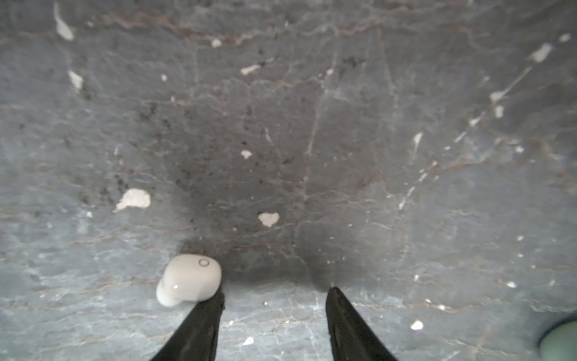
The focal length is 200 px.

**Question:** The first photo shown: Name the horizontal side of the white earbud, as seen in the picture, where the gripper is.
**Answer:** right

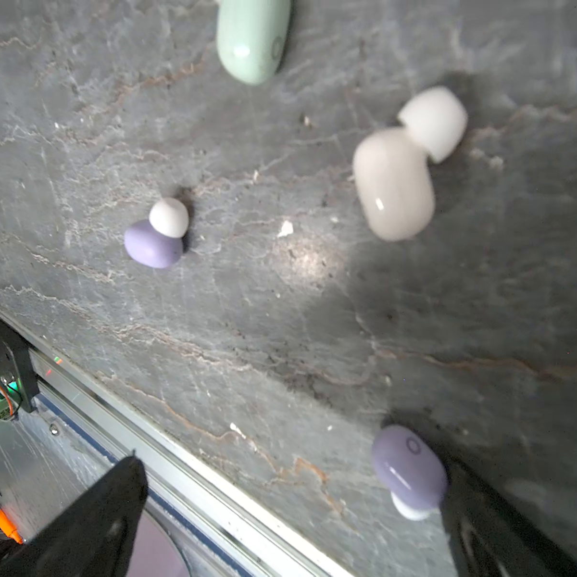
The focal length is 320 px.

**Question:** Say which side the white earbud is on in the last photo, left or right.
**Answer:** right

